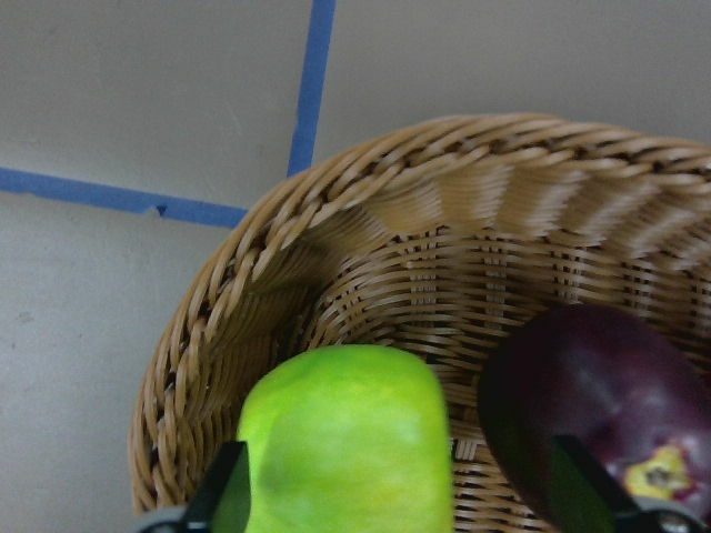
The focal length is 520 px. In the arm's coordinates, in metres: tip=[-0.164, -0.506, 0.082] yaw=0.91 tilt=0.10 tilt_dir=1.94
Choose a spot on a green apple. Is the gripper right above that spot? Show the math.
Green apple: at (344, 428)
Going straight down, the gripper lands at: (395, 451)
Error right in the image ≈ -0.016 m
Error up in the image ≈ 0.007 m
Image right, in the arm's axes = (cos(yaw), sin(yaw)) = (cos(0.91), sin(0.91)) = (0.614, 0.790)
Image up, in the arm's axes = (-sin(yaw), cos(yaw)) = (-0.790, 0.614)
Move = error right * image right + error up * image up = -0.016 * (0.614, 0.790) + 0.007 * (-0.790, 0.614) = (-0.015, -0.008) m
Goal = tip + move = (-0.164, -0.506) + (-0.015, -0.008) = (-0.179, -0.514) m
Distance to move = sqrt((-0.015)^2 + (-0.008)^2) = 0.017 m
Lined up (within 0.02 m)? 0.017 < 0.02, so yes
